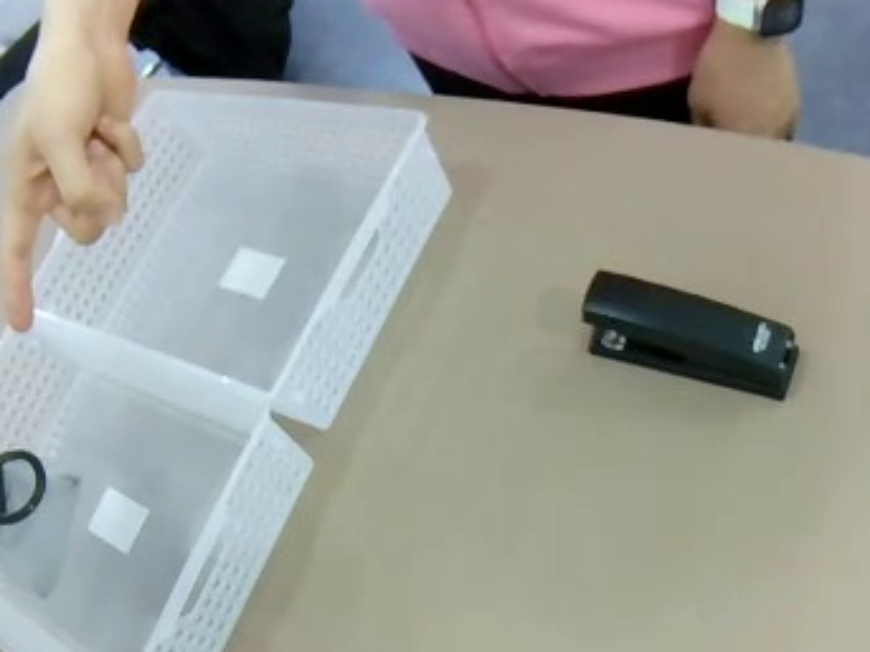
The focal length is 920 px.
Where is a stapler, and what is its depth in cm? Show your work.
Pixel: (688, 331)
Opposite edges: (581, 308), (795, 362)
Apparent size = √((795 − 581)² + (362 − 308)²) = 221 px
Actual size ≈ 11.7 cm
Distance from the camera = focal length × actual size / apparent size = 920 × 11.7 / 221 = 48.7 cm
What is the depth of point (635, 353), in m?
0.52
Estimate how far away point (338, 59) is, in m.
2.21
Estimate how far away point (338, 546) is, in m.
0.55
